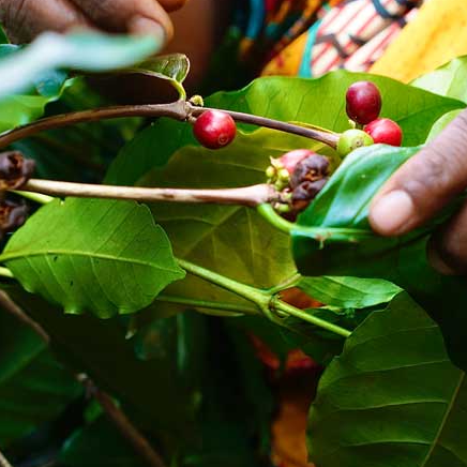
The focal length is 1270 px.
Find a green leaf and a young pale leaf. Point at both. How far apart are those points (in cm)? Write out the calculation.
Green leaf: pixel (333, 101), depth ≈ 46.4 cm
Young pale leaf: pixel (92, 256), depth ≈ 43.3 cm
Difference in the image plane ≈ 9.9 cm
Depth difference = 46.4 - 43.3 = 3.1 cm
Straight-line distance = √(difference in the image plane² + depth difference²) = √(9.9² + 3.1²) = 10.4 cm
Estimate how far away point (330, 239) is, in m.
0.363
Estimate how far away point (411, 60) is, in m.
0.609
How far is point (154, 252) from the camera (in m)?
0.420
